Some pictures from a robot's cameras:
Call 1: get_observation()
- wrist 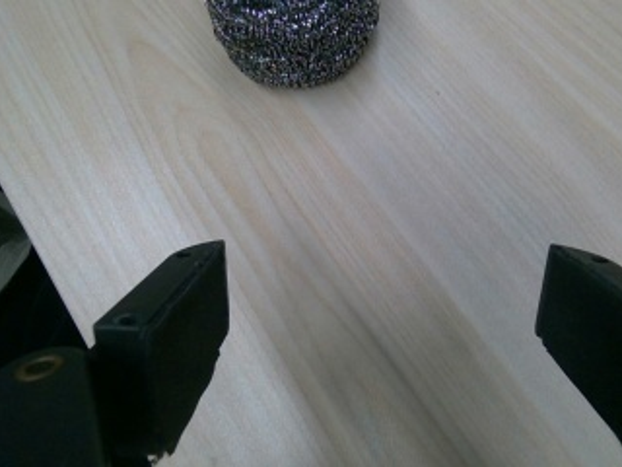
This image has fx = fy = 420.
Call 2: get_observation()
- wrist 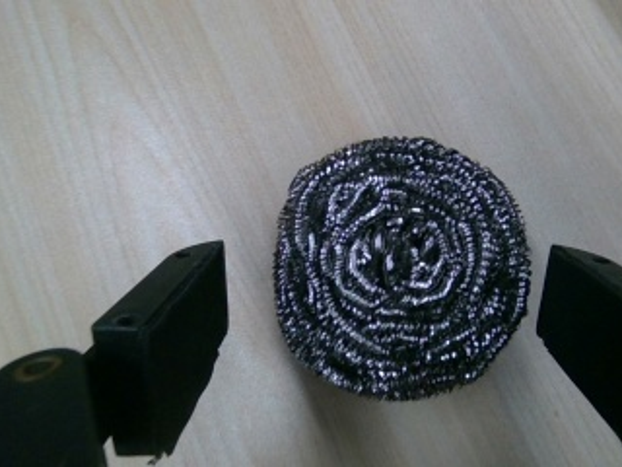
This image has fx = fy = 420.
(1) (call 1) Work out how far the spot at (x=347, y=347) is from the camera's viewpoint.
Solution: 13.5 cm
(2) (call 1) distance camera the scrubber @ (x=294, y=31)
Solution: 12.9 cm
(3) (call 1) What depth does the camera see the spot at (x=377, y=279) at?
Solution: 13.9 cm
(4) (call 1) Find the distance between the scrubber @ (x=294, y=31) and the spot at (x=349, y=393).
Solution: 11.3 cm
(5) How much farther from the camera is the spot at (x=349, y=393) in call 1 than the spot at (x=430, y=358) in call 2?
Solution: 4.9 cm
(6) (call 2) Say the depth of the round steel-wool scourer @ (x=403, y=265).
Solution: 8.3 cm
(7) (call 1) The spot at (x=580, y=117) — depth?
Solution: 14.2 cm
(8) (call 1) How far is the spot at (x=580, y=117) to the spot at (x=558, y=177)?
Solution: 2.4 cm
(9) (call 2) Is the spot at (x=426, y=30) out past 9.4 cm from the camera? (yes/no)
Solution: yes
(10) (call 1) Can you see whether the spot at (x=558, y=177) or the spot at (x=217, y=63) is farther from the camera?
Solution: the spot at (x=217, y=63)
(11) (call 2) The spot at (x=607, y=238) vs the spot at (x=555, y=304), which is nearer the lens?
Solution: the spot at (x=555, y=304)
